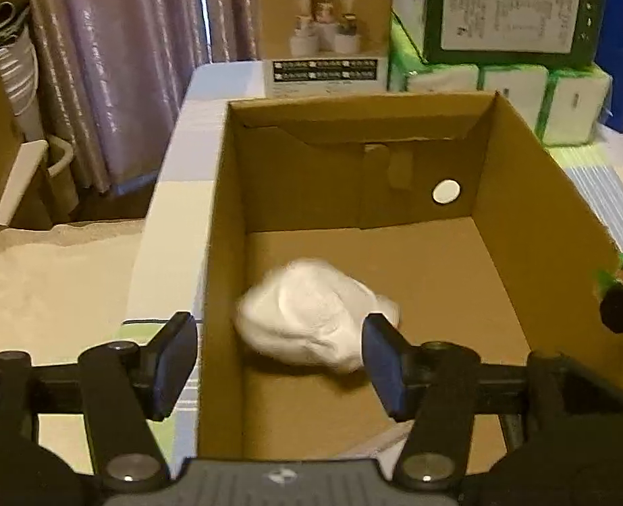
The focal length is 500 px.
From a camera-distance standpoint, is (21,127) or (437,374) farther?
(21,127)

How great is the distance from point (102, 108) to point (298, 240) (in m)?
1.365

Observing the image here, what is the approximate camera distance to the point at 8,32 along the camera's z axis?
41.52 inches

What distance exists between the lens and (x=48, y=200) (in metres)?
1.272

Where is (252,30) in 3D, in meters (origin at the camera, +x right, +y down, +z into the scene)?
(-0.176, -0.671, 1.417)

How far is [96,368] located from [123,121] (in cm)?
166.3

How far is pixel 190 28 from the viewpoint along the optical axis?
4.606 feet

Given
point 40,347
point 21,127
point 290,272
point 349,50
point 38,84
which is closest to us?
point 290,272

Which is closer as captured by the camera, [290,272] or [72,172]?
[290,272]

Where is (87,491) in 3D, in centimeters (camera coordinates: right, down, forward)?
(-2.8, 3.2, 5.6)

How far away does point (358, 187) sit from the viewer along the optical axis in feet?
1.352

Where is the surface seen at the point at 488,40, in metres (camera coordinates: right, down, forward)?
(0.179, -0.206, 0.449)

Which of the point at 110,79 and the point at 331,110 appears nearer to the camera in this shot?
the point at 331,110

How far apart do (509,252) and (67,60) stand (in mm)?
1450

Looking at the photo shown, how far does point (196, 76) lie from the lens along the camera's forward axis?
0.662 m

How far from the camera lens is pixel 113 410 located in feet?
0.250

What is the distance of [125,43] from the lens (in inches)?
55.69

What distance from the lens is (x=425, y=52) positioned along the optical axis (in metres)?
0.462

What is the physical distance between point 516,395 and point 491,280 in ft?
1.057

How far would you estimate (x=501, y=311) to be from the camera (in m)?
0.373

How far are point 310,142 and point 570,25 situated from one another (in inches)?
12.39

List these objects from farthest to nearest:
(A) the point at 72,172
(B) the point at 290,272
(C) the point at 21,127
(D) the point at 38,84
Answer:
(A) the point at 72,172 → (D) the point at 38,84 → (C) the point at 21,127 → (B) the point at 290,272

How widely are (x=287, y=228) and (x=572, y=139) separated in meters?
0.356
